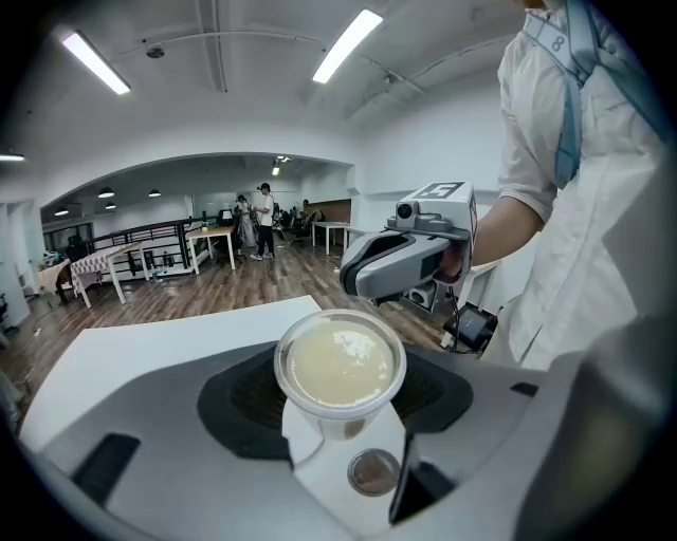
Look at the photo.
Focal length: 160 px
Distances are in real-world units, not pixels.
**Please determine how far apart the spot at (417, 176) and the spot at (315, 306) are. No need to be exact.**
About 243 cm.

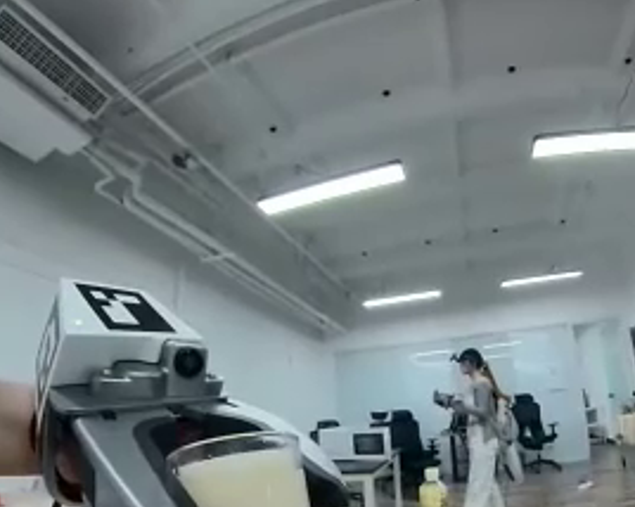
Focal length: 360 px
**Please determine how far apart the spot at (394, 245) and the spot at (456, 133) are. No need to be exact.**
About 190 cm.

